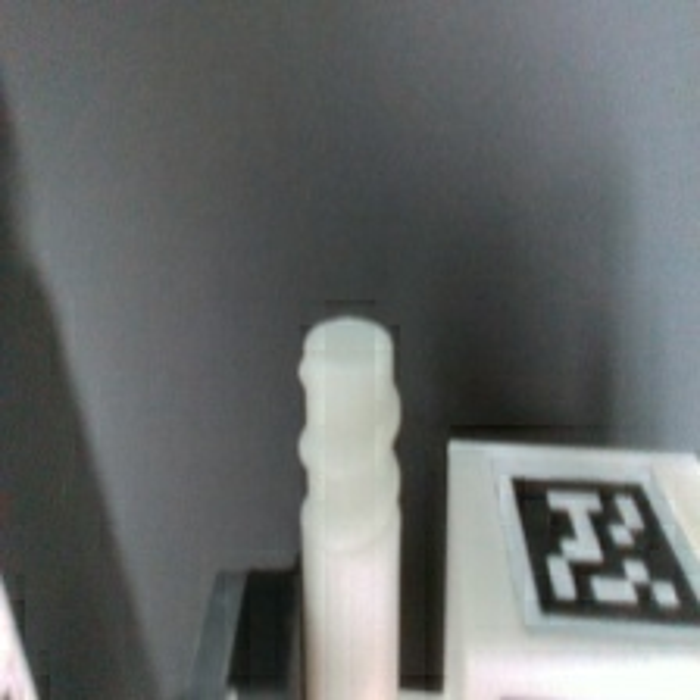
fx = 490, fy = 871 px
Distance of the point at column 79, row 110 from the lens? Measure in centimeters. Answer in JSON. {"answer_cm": 10.4}
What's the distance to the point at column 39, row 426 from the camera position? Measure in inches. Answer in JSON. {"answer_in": 4.7}
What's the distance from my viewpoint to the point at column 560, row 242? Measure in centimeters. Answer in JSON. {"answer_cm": 9.7}
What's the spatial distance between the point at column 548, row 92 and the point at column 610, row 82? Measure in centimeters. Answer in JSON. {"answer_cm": 1.1}
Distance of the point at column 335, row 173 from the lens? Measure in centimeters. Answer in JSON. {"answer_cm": 10.0}
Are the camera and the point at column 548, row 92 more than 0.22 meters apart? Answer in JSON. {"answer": false}
